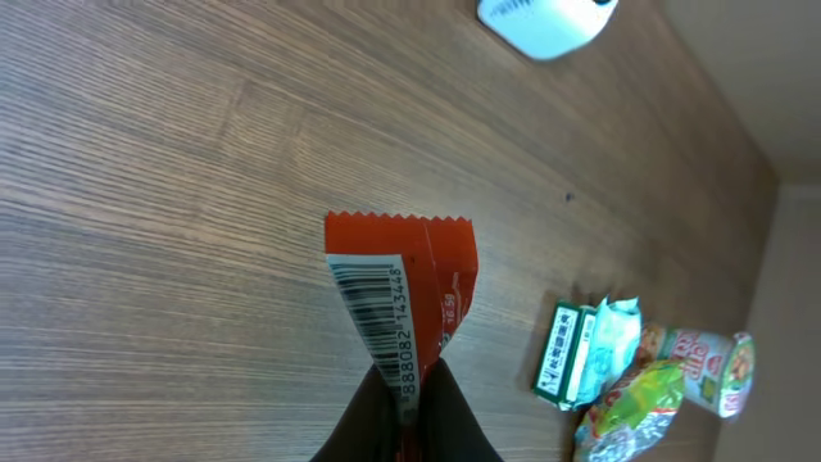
What would the green-and-white box @ (557, 380) measure tip to tip?
A) 94 millimeters
B) 203 millimeters
-> A
